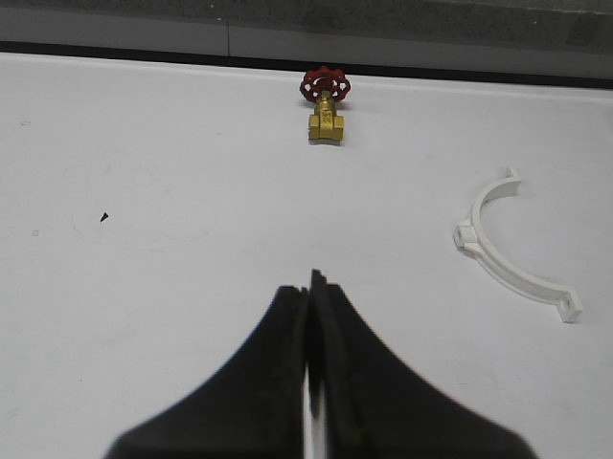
From where the picture was taken, the point at (121, 42) is about 20.5 inches away.
The depth of the point at (378, 359) is 3.3 inches.
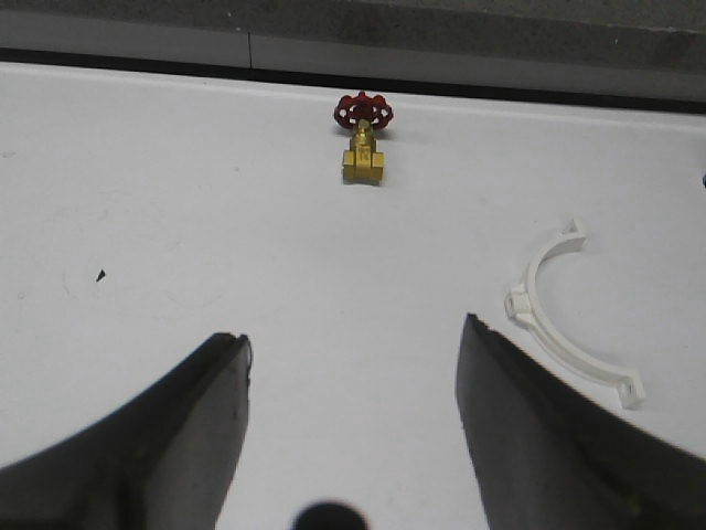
From where the picture was taken, the point at (384, 283) is about 15.9 inches away.
The depth of the point at (535, 320) is 15.2 inches.
